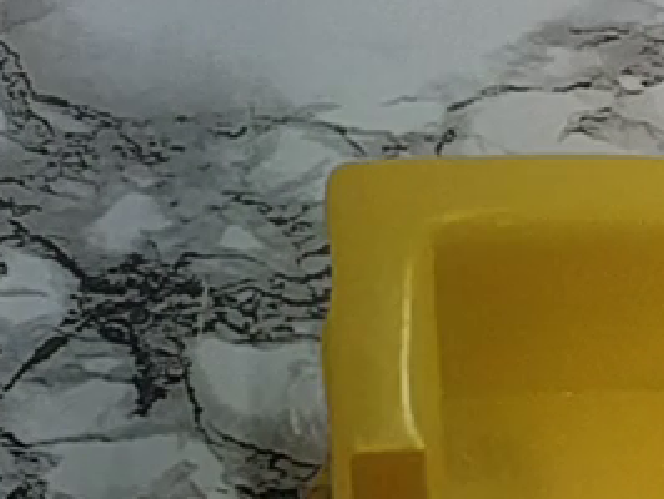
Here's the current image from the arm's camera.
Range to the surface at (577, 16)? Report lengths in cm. roughly 19.7 cm
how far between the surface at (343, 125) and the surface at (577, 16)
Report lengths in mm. roughly 68 mm
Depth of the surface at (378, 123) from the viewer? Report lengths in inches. roughly 7.1 in
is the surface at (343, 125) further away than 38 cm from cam nope
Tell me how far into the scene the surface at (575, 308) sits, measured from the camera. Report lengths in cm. roughly 10.8 cm
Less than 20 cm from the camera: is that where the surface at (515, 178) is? yep
